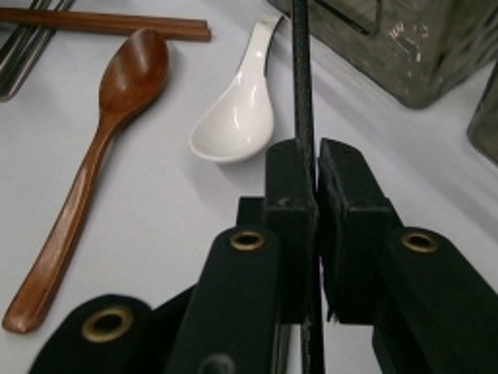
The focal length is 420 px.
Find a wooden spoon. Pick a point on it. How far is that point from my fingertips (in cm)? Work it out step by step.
Where the fingertips would meet: pixel (300, 166), depth ≈ 11.2 cm
Wooden spoon: pixel (134, 78), depth ≈ 25.0 cm
Ahead = object depth - fingertip depth = 25.0 - 11.2 = 13.8 cm
Right of the fingertips ≈ -8.7 cm
Down from the fingertips ≈ -4.4 cm
Distance = √(ahead² + right² + down²) = √(13.8² + (-8.7)² + (-4.4)²) = 16.9 cm
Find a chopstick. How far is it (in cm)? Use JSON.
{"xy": [177, 30], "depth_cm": 28.6}
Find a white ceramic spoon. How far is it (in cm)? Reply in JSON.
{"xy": [235, 126], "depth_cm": 22.3}
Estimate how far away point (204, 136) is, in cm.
21.9
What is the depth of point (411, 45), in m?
0.196
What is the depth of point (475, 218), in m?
0.187
